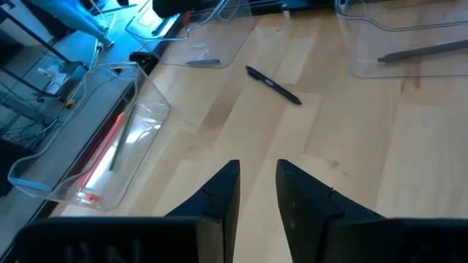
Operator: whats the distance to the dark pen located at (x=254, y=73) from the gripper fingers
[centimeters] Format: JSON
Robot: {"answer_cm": 33.8}
